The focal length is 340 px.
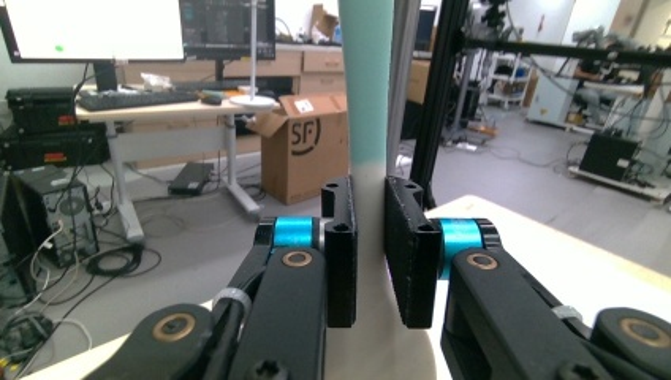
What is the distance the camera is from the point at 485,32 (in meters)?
1.382

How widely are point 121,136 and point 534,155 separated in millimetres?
3640

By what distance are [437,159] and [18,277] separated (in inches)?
114.62

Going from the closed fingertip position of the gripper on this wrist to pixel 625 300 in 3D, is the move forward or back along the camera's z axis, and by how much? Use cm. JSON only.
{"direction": "forward", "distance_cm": 42.1}

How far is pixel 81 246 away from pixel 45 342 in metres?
0.443

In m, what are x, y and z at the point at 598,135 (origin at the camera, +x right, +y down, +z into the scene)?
(2.193, -0.456, 2.838)

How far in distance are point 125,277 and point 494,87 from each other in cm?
579.3

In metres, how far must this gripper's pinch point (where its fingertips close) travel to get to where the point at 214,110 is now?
1.491

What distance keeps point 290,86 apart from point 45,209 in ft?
6.514

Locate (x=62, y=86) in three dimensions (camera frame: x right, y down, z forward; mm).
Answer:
(-1923, -731, 2397)

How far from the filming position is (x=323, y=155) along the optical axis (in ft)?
7.019

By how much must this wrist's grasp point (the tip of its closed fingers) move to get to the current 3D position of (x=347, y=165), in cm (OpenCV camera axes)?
(6.9, -17.5, 222.1)

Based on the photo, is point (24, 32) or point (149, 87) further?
point (149, 87)

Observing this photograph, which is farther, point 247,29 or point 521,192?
point 521,192

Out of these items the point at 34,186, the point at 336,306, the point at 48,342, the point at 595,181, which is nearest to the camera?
the point at 336,306

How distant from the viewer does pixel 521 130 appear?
4573 mm

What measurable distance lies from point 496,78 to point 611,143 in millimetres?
3001

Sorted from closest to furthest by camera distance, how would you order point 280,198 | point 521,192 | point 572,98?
point 280,198 → point 521,192 → point 572,98

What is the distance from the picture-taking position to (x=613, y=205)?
255.7 centimetres

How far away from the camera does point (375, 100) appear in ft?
0.298

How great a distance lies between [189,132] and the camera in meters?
1.875

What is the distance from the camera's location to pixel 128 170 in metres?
2.319

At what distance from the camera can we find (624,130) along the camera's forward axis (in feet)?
9.515

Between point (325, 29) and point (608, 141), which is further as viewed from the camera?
point (325, 29)

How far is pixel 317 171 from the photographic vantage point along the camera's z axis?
2152 mm

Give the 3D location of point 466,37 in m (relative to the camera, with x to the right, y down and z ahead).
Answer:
(0.531, -0.623, 1.393)

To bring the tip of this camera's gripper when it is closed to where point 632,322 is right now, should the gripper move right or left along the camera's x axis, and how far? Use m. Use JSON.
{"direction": "right", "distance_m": 0.039}
